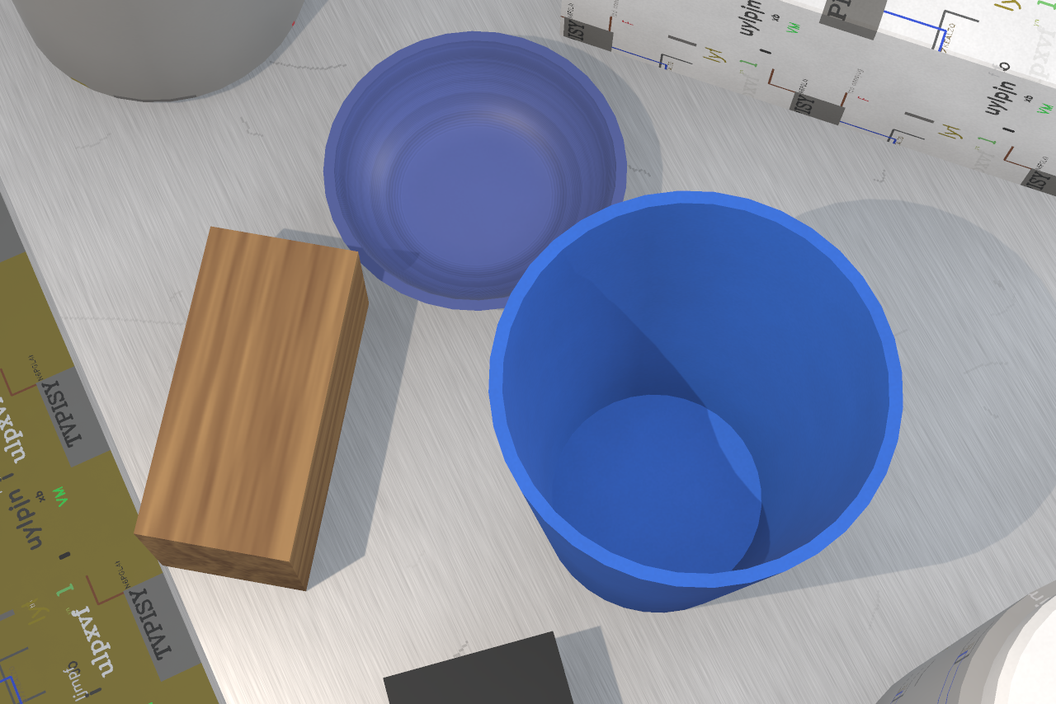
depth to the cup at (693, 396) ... 50.3 cm
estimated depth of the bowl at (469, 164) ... 52.7 cm
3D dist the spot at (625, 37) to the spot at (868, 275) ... 9.8 cm
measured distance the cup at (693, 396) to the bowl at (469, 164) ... 9.5 cm
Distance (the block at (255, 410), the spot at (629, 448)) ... 10.5 cm
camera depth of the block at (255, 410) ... 46.5 cm
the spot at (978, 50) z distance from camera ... 47.8 cm
